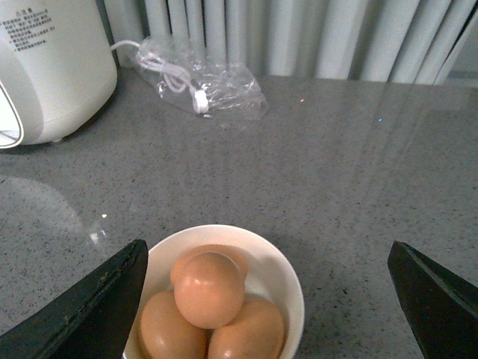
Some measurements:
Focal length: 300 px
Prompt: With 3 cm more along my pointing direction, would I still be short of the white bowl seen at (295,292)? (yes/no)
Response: Yes.

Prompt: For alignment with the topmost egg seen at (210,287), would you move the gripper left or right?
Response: Left.

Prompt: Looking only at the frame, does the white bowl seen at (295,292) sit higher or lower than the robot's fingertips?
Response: Lower.

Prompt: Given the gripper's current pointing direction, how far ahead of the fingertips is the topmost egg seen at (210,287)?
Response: 3.7 cm.

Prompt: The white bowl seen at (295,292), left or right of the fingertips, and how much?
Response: Right 2.9 cm.

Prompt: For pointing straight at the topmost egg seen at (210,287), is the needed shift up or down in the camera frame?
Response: Down.

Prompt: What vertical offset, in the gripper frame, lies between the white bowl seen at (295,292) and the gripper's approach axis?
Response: Down 9.2 cm.

